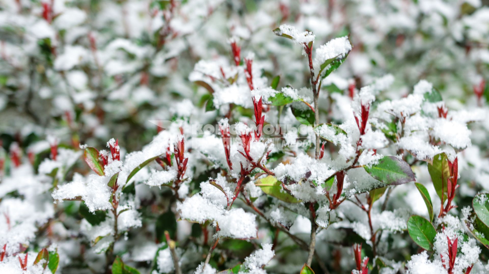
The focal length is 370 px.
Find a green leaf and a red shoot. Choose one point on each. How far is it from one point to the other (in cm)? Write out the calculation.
Green leaf: at (439, 175), depth ≈ 32.2 cm
Red shoot: at (451, 185), depth ≈ 31.9 cm
Gap in the image plane ≈ 1.2 cm
Depth gap = 32.2 - 31.9 = 0.3 cm
Straight-line distance = sqrt(gap in the image plane^2 + depth gap^2) = sqrt(1.2^2 + 0.3^2) = 1.2 cm
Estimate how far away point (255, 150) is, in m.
0.29
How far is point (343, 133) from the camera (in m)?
0.31
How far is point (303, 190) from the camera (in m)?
0.32
